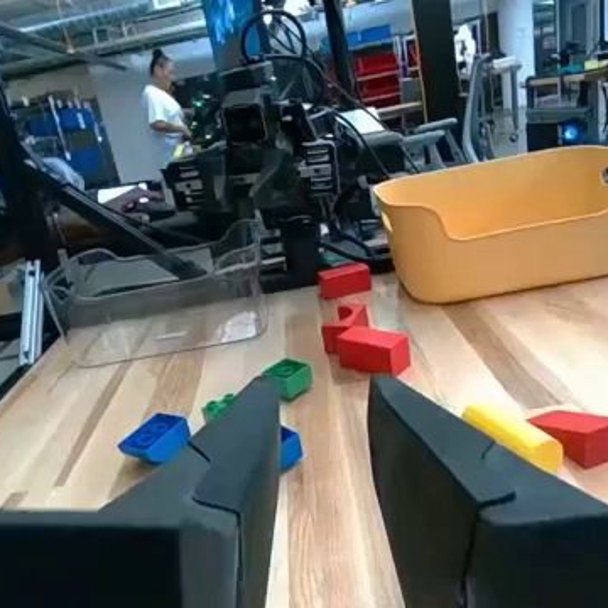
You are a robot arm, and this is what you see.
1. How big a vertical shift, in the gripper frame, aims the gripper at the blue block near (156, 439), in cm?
Should be 18.9 cm down.
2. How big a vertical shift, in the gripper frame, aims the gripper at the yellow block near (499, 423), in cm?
Should be 13.6 cm down.
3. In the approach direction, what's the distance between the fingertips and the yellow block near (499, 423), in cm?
Approx. 20.5 cm.
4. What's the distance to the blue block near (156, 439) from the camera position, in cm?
That's 42.3 cm.
